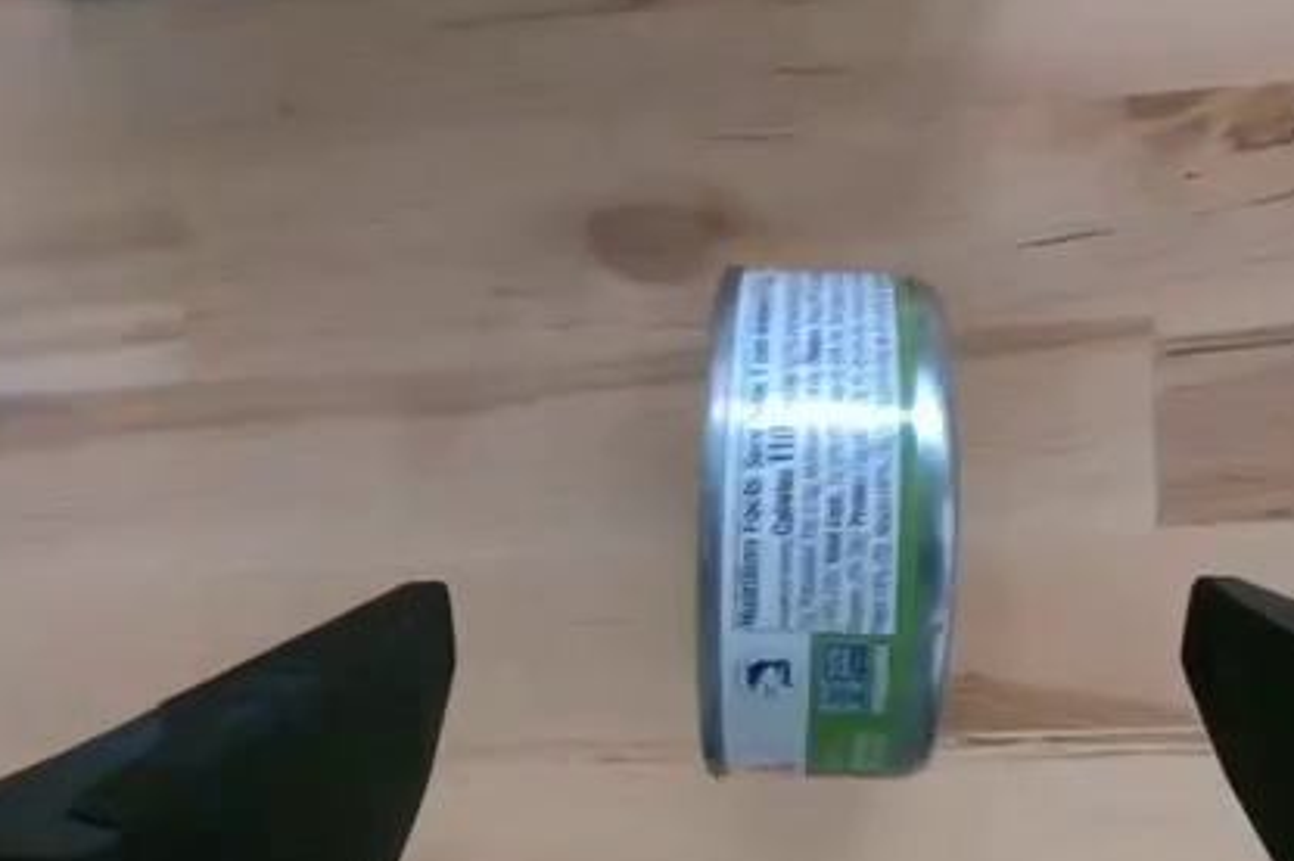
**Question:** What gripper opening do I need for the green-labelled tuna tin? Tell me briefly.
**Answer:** About 3.4 cm.

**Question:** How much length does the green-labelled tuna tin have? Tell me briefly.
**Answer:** 7.3 cm, roughly.

